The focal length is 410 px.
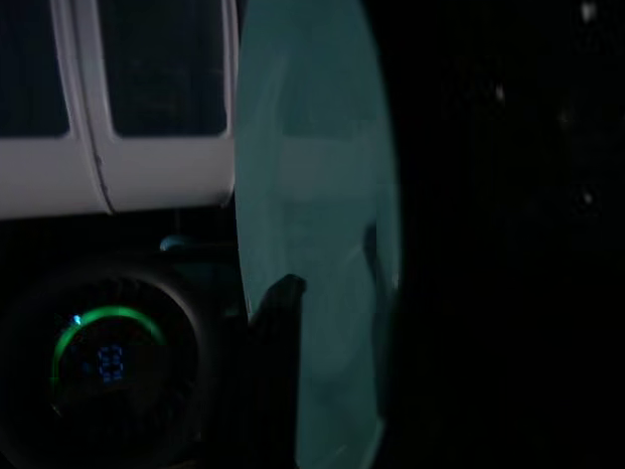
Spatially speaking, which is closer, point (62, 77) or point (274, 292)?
point (274, 292)

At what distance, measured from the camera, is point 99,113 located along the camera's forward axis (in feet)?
0.89

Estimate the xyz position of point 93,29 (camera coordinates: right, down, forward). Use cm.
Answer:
(-13.8, -12.9, 25.6)

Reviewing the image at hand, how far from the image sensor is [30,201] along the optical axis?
0.952 ft

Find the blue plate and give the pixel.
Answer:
(312,192)

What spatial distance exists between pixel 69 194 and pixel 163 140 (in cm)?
7.8

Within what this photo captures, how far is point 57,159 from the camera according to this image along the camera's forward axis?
275 mm

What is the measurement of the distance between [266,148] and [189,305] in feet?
0.47

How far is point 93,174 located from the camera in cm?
28.7

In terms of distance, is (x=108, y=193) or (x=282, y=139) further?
(x=108, y=193)

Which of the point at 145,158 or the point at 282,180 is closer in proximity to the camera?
the point at 282,180

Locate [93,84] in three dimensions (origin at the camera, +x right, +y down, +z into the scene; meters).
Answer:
(-0.141, -0.097, 0.261)

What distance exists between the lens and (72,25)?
0.25m

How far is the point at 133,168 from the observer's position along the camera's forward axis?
0.969 ft

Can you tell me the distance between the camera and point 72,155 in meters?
0.28

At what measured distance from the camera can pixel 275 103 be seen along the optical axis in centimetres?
19.1

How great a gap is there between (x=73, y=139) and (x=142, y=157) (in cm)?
4.4

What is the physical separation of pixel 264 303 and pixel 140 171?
0.808 ft
